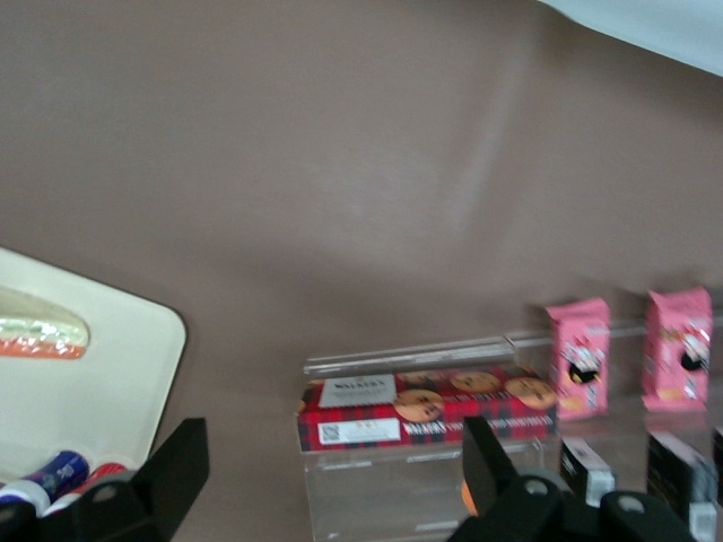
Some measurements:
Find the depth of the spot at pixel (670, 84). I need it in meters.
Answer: around 0.474 meters
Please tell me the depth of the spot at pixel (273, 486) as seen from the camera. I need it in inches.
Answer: around 20.5 inches
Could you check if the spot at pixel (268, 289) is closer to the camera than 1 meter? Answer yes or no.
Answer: yes
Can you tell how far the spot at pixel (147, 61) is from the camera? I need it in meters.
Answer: around 0.478 meters
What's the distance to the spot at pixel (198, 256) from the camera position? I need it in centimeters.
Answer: around 49.7 centimeters
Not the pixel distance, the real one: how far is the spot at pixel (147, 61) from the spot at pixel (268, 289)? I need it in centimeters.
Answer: around 28.6 centimeters
